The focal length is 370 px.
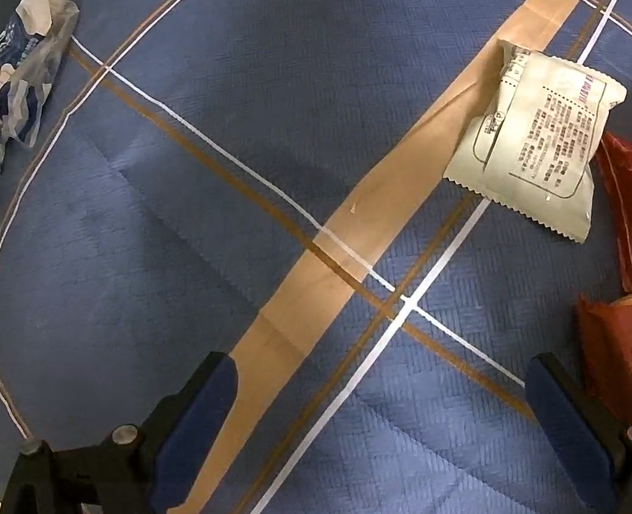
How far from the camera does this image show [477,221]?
0.14 meters

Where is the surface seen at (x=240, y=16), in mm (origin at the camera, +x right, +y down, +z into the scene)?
(-51, -140, 185)

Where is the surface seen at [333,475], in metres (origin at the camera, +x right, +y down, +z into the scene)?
(0.004, 0.088, 0.132)

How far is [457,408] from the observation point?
128mm

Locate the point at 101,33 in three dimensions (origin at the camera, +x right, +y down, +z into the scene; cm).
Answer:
(-17.3, -16.5, 21.3)

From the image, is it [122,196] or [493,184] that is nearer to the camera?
[493,184]

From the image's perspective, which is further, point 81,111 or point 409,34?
point 81,111

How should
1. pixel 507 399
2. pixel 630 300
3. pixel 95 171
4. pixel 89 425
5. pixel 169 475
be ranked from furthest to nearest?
pixel 95 171 → pixel 89 425 → pixel 507 399 → pixel 630 300 → pixel 169 475

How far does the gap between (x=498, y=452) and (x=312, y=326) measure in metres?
0.09

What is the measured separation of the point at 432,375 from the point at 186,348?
0.10 metres

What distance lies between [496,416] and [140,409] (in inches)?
6.15

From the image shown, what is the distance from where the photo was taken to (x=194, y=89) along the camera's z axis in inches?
7.03

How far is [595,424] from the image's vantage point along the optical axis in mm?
61

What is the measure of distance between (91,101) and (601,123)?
28.6 centimetres

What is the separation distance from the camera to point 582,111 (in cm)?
12.1

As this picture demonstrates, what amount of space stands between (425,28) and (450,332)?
0.15 metres

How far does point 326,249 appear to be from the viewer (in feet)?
0.49

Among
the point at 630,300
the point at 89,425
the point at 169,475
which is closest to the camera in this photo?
the point at 169,475

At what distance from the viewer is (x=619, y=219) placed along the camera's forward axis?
0.12m

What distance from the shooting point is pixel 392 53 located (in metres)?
0.16

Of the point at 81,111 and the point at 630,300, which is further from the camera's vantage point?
the point at 81,111

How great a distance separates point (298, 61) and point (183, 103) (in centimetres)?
6.4

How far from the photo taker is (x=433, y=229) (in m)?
0.14
